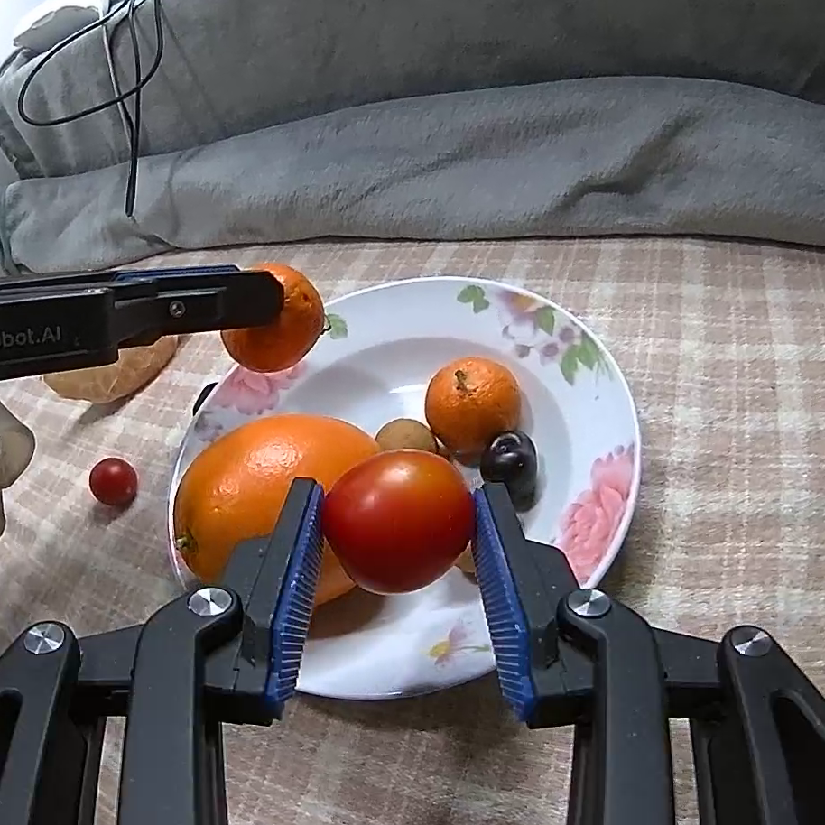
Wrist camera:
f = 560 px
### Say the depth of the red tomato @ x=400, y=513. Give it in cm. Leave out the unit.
11.0

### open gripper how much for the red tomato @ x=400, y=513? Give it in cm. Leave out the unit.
3.2

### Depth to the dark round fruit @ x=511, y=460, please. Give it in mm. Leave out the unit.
183

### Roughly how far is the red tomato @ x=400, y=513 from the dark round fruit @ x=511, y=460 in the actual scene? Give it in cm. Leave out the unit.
8.3

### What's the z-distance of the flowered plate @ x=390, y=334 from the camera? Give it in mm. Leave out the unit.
251

